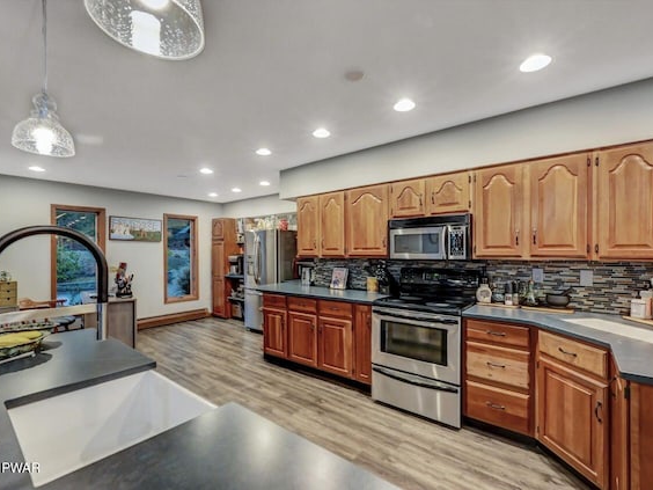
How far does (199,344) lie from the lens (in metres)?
4.81

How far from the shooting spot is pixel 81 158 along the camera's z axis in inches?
148

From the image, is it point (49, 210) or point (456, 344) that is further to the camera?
point (49, 210)

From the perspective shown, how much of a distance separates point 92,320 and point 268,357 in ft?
8.72

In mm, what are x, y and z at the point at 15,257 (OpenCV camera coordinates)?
(-4463, 184, 4531)

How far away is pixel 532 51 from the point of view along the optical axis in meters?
1.83

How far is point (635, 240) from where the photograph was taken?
2156mm

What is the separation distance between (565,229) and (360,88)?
187 cm

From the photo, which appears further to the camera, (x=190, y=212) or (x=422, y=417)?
(x=190, y=212)

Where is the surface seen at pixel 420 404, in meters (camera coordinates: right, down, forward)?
(0.79, 1.34, 2.66)

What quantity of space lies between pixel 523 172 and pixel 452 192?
58cm

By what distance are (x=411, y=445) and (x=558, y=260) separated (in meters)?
1.82

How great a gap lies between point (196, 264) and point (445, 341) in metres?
5.62

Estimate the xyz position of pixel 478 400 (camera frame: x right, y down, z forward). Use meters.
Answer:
(1.19, 1.21, 2.47)

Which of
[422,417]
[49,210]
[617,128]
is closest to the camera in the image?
[617,128]

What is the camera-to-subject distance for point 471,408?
2.50 m

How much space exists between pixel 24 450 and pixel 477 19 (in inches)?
101

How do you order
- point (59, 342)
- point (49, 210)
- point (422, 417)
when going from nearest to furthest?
1. point (59, 342)
2. point (422, 417)
3. point (49, 210)

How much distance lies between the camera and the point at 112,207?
554cm

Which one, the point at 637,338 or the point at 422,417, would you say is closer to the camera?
the point at 637,338

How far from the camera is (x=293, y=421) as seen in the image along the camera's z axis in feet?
8.64

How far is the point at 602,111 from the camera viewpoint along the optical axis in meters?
2.29

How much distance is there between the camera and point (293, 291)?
381 cm
